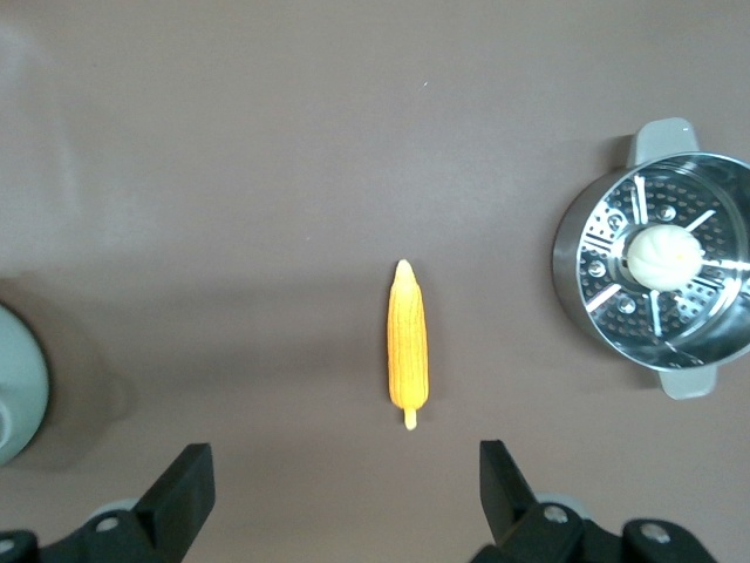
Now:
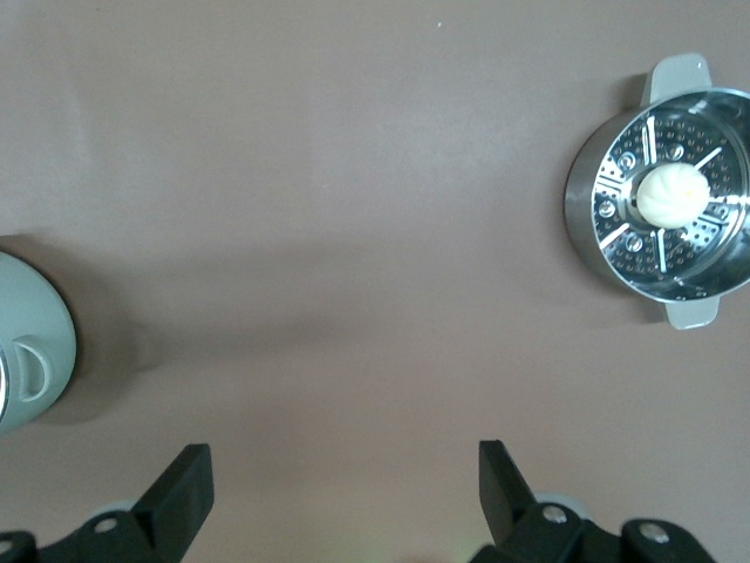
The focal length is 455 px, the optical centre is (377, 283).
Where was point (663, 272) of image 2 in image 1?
[658, 336]
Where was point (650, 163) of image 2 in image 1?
[641, 223]
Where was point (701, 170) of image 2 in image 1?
[694, 232]
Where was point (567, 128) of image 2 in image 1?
[554, 187]
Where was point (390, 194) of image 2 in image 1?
[374, 248]
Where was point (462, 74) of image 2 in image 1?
[447, 132]
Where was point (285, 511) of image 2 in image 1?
out of view
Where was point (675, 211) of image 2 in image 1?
[666, 274]
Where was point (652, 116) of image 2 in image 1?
[641, 177]
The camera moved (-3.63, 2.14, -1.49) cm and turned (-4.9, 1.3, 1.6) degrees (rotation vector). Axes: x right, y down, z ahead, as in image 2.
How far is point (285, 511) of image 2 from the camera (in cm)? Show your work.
Same point in image 1: out of view, so can't triangulate
Depth ≈ 68.7 cm
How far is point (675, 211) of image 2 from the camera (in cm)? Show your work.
Same point in image 1: (666, 274)
Lens distortion: small
Corrected for the turn = (666, 274) rotated by (4.9, -1.3, -1.6) degrees = (653, 227)
Disparity in x = 653 − 675 = -22 px
Pixels from centre = 653 − 377 = 276 px
Depth = (focal length × move right − pixels from centre × move ahead) ÷ disparity = (455 × (-3.63) − 276 × (-1.49)) ÷ (-22) = (-1651.65 − (-411.24)) ÷ (-22) = -1240.41 ÷ (-22) = 56.4 cm
